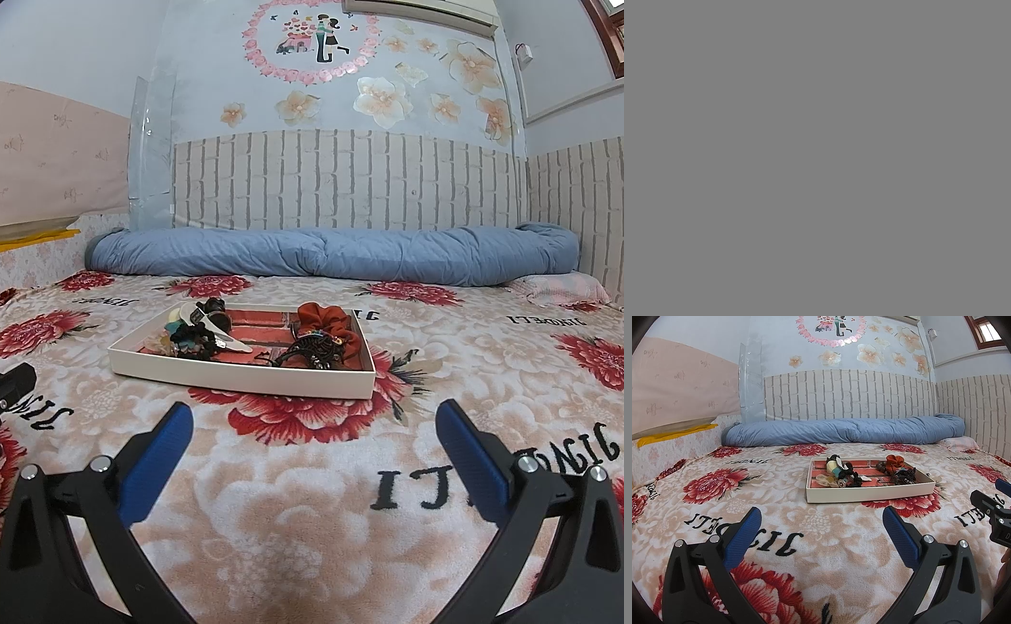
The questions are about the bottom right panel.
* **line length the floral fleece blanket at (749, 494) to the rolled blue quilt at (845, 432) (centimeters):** 71.9
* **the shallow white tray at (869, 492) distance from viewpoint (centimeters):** 29.9
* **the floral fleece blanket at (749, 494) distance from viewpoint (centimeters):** 34.7
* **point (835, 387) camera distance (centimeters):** 118.6
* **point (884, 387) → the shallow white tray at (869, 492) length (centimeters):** 129.3
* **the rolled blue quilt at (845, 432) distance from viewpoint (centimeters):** 90.6
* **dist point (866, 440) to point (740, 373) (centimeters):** 132.3
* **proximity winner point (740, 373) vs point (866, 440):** point (866, 440)
